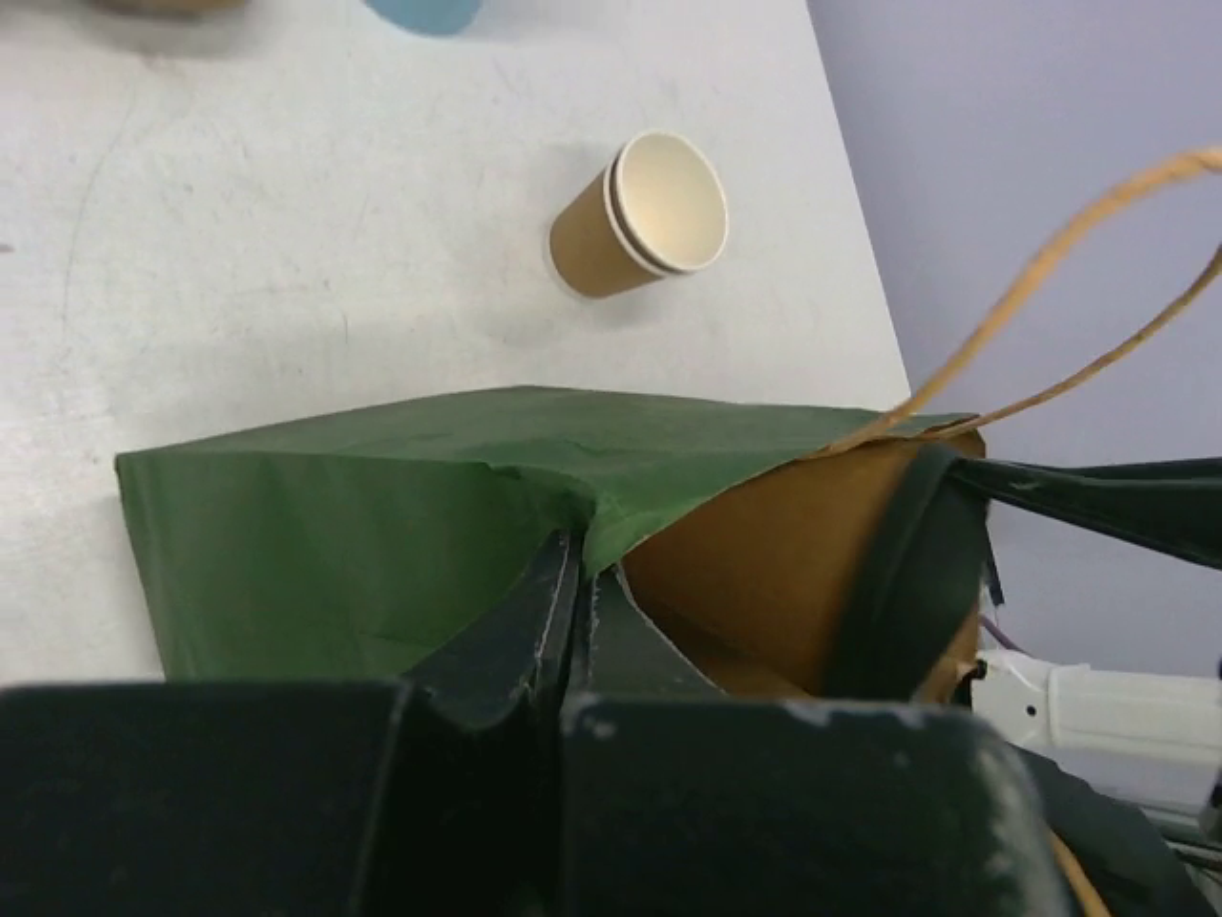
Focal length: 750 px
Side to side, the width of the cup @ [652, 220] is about eight centimetres.
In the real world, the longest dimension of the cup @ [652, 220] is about eleven centimetres.
